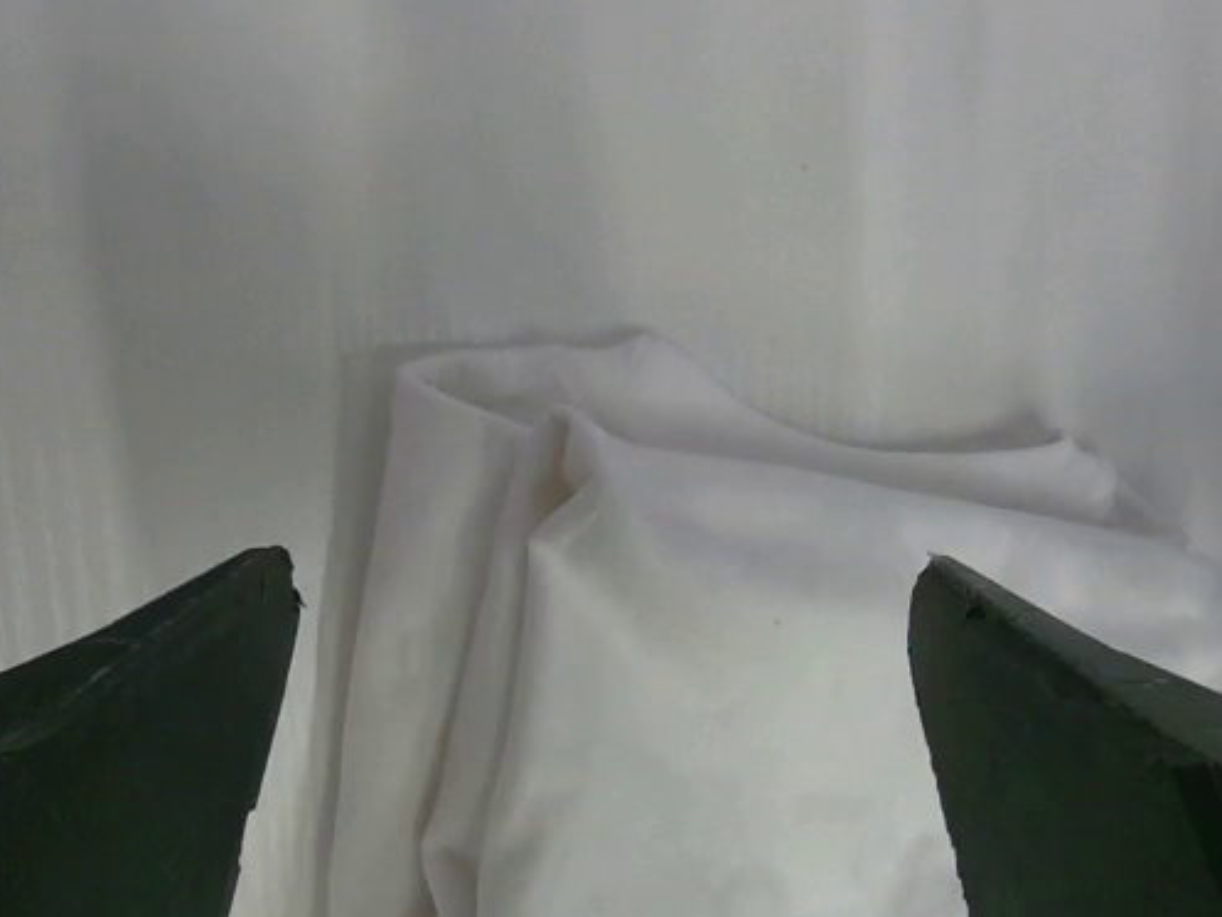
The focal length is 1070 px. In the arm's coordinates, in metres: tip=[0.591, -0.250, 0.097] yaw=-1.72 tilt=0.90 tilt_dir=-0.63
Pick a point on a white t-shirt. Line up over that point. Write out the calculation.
White t-shirt: at (714, 719)
Going straight down, the gripper lands at: (420, 518)
Offset right in the image ≈ 0.057 m
Offset up in the image ≈ -0.043 m
Image right, in the arm's axes = (cos(yaw), sin(yaw)) = (cos(-1.72), sin(-1.72)) = (-0.149, -0.989)
Image up, in the arm's axes = (-sin(yaw), cos(yaw)) = (0.989, -0.149)
Move = offset right × image right + offset up × image up = 0.057 × (-0.149, -0.989) + (-0.043) × (0.989, -0.149) = (-0.051, -0.050) m
Target = tip + move = (0.591, -0.250) + (-0.051, -0.050) = (0.540, -0.300) m
Distance to move = √((-0.051)² + (-0.050)²) = 0.071 m
Lined up to begin with (within 0.02 m)? 0.071 ≥ 0.02, so no
